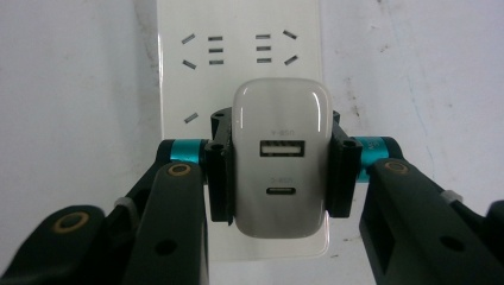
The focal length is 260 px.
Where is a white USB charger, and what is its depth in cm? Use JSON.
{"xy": [279, 156], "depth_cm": 9.2}
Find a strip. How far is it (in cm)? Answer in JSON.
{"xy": [238, 48], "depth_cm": 13.2}
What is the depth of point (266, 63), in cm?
13.2
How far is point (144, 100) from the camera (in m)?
0.162
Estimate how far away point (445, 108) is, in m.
0.163
